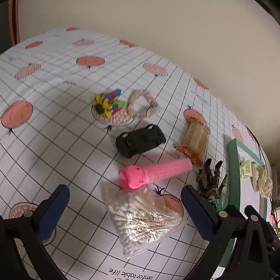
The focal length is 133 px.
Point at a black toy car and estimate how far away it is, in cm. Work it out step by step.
Pixel: (140, 141)
Endpoints: (135, 129), (144, 152)
Apparent size = sqrt((144 - 135)^2 + (152 - 129)^2) = 25 px
Real size ≈ 3.4 cm
Depth = focal length * real size / apparent size = 133 * 3.4 / 25 = 18.1 cm
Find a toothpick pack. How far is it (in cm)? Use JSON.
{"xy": [193, 140], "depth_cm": 20.4}
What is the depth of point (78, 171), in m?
0.164
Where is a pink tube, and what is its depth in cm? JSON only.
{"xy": [155, 172], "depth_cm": 16.0}
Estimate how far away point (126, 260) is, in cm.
12.7
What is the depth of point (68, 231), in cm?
12.8
